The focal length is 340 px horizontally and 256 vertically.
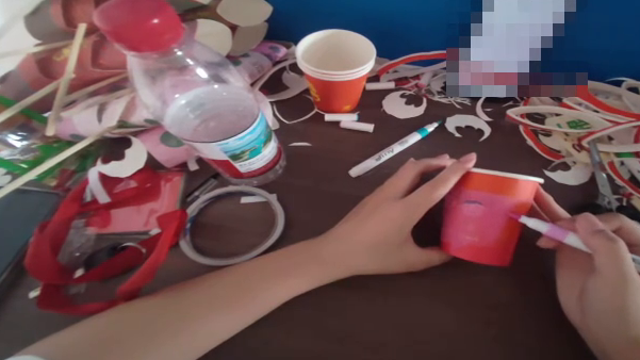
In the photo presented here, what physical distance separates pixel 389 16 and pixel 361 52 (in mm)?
112

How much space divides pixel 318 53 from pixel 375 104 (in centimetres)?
10.4

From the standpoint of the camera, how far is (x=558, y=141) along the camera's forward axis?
1.081 feet

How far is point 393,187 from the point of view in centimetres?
26.8

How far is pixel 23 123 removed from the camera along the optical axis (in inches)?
12.90

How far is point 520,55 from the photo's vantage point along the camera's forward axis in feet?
1.029

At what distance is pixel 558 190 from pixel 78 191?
447 millimetres

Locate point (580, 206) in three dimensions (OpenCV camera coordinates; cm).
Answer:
(24.4, 3.3, 31.0)

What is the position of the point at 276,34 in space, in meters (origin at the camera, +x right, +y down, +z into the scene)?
(-0.053, -0.227, 0.372)

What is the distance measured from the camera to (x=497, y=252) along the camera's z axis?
254mm

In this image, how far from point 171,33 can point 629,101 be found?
1.446 feet

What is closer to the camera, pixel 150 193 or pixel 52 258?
pixel 52 258

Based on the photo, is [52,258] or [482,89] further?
[482,89]

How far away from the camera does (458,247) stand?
0.259m

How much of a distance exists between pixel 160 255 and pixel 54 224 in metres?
0.117

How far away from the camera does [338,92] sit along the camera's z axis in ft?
1.065

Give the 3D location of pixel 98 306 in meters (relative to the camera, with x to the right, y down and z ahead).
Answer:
(-0.165, 0.123, 0.299)

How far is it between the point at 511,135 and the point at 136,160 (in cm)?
37.2

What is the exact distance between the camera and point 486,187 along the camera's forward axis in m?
0.242

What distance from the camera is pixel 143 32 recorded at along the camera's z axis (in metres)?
0.142
